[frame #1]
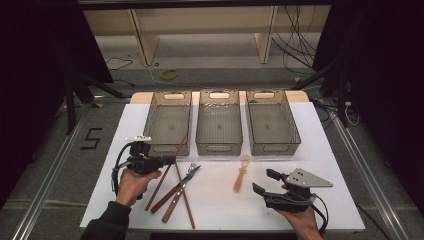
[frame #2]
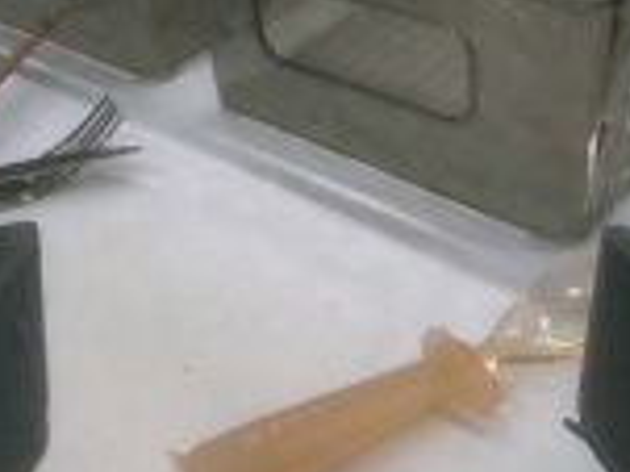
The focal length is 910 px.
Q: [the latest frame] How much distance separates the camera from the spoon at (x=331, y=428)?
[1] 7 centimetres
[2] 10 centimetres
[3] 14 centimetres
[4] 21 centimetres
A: 4
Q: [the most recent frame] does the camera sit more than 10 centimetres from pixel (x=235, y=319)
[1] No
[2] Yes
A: 2
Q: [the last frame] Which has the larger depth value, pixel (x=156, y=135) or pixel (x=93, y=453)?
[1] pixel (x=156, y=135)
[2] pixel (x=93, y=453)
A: 1
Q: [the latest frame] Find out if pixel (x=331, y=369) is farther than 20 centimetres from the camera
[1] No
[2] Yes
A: 2
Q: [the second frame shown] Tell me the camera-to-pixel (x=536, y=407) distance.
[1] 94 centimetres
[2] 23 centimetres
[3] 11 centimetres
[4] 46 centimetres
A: 2
